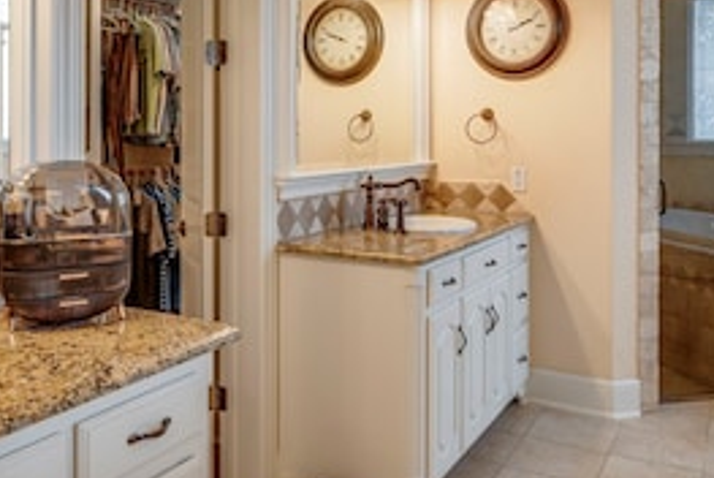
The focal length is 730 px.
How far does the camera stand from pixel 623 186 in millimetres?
3528

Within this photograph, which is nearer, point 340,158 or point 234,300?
point 234,300

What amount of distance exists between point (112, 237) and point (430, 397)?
139 centimetres

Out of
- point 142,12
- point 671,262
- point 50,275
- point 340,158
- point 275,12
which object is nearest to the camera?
point 50,275

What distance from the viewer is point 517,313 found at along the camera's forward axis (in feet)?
11.5

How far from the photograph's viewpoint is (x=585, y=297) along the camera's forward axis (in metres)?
3.65

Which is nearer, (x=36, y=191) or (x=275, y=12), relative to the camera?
(x=36, y=191)

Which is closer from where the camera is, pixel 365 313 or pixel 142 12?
pixel 365 313

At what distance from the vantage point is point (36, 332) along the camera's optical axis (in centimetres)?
151

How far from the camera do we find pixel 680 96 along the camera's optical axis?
13.9 ft

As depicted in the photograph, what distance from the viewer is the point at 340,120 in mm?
3253

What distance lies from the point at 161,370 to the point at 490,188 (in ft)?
8.55

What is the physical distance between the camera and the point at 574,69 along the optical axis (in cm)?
349

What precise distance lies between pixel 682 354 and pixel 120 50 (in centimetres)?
355

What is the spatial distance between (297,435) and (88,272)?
1.43 meters

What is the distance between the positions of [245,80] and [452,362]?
1.26 meters

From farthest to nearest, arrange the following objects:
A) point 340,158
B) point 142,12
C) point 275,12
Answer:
point 142,12 → point 340,158 → point 275,12

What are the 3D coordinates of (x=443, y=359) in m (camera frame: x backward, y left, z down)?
(-2.70, -0.29, 0.40)

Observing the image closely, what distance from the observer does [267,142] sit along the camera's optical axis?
2528mm

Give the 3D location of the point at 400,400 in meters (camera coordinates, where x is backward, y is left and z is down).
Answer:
(-2.58, -0.13, 0.52)

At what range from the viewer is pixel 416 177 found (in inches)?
145

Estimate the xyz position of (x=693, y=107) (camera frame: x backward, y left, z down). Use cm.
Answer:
(-423, -188, -77)

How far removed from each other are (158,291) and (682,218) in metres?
3.01
